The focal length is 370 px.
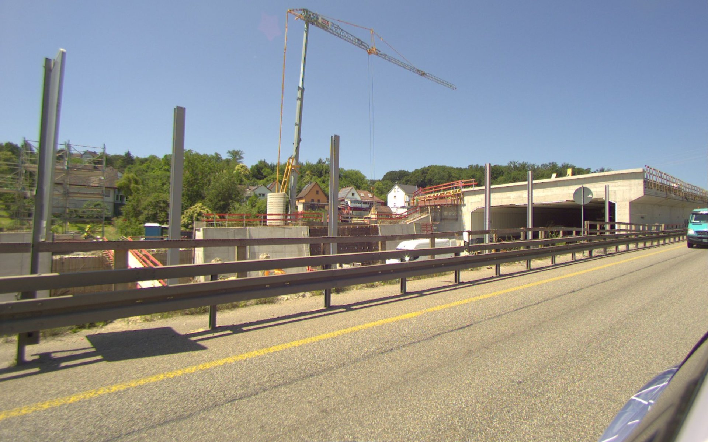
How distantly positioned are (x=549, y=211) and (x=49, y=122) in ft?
225

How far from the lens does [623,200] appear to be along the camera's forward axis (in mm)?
35078

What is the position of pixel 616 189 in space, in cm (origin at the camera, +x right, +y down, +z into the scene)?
(2597, -258, 3553)

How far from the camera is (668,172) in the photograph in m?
39.0

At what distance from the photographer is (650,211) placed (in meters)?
38.5

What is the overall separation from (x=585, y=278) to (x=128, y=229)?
51.0 m

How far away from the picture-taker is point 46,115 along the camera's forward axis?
4.73 metres

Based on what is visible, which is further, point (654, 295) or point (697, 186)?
point (697, 186)

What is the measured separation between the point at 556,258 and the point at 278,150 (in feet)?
125

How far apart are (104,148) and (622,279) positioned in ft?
121

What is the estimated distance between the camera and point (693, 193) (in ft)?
162

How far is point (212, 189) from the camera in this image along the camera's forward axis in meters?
69.8

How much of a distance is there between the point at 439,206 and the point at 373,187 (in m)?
11.1

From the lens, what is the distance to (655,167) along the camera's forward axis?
1391 inches

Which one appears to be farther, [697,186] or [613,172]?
[697,186]

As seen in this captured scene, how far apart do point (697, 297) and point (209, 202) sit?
231 feet

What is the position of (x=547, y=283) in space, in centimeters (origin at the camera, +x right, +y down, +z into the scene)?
(477, 154, 883)

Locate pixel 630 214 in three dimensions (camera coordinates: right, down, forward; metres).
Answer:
(26.57, -0.19, 34.64)

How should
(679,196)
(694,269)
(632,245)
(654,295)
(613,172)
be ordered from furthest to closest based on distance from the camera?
(679,196) > (613,172) > (632,245) > (694,269) > (654,295)

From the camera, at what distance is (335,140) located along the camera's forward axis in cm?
1232

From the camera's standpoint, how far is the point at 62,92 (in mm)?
3925

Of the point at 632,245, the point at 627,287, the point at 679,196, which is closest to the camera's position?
the point at 627,287

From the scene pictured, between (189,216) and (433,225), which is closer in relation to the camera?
(433,225)
